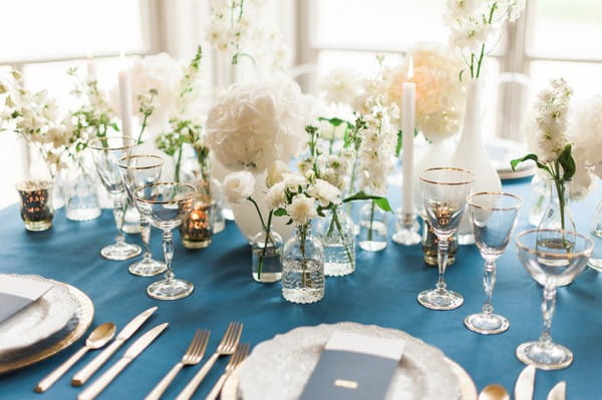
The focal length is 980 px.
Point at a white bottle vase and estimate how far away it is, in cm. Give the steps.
Position in the image: (474, 155)
Endpoints: (470, 244), (476, 79)
Size in the image = √((476 - 470)² + (244 - 79)²) = 165 px
True size ≈ 25.2 cm
Depth = focal length · true size / size in the image = 980 · 25.2 / 165 = 149.7 cm
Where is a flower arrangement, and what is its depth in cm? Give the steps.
Position in the image: (553, 138)
Endpoints: (551, 82), (563, 229)
Size in the image = √((563 - 551)² + (229 - 82)²) = 147 px
True size ≈ 20.3 cm
Depth = focal length · true size / size in the image = 980 · 20.3 / 147 = 135.3 cm
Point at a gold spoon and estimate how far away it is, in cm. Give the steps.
Position in the image: (89, 344)
Endpoints: (36, 391), (114, 324)
Size in the image = √((114 - 36)² + (391 - 324)²) = 103 px
True size ≈ 13.0 cm
Depth = focal length · true size / size in the image = 980 · 13.0 / 103 = 123.7 cm
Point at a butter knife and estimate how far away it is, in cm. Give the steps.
Position in the image: (111, 348)
Endpoints: (73, 385), (158, 307)
Size in the image = √((158 - 73)² + (385 - 307)²) = 115 px
True size ≈ 14.0 cm
Depth = focal length · true size / size in the image = 980 · 14.0 / 115 = 119.3 cm
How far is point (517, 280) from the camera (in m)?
1.40
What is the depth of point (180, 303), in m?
1.34
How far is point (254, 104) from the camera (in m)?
1.37
